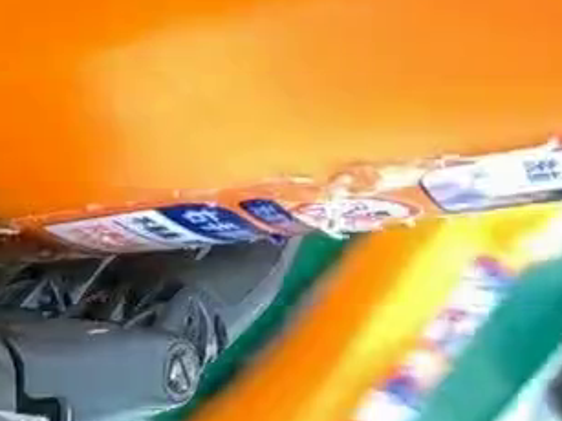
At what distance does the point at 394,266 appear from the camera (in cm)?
38.0

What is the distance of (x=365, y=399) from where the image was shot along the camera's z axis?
381mm

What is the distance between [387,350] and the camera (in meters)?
0.38

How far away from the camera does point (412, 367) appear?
0.39 meters

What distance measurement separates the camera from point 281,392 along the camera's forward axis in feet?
1.23
